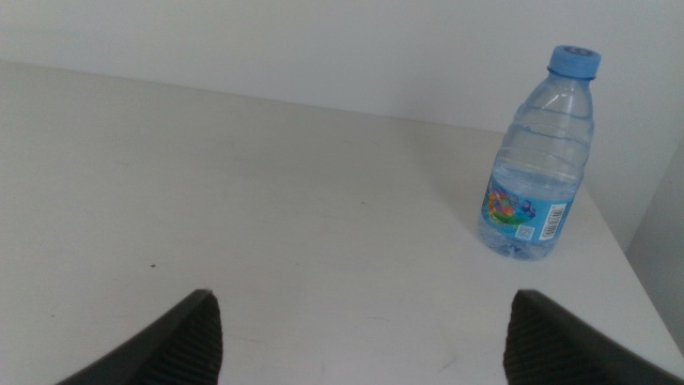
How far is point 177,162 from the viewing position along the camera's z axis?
48.7 centimetres

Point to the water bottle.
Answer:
[534, 172]

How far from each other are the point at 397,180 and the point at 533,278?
0.171 m

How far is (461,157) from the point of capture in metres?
0.562

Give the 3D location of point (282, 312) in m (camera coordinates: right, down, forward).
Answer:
(-0.040, 0.082, 0.329)

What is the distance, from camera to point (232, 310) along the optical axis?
327mm

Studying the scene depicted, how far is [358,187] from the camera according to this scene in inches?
18.96

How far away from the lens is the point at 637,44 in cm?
54.5

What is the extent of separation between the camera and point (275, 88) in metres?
0.639

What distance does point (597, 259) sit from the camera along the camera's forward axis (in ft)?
1.369

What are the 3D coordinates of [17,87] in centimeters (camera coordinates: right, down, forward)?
(-39.5, -12.9, 59.2)

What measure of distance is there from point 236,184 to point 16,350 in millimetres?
224

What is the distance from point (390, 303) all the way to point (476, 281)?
76 mm

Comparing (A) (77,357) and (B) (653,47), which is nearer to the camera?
(A) (77,357)

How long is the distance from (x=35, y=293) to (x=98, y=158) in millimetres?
185

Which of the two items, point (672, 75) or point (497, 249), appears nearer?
point (497, 249)

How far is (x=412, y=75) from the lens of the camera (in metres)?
0.606

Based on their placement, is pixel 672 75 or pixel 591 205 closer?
pixel 591 205
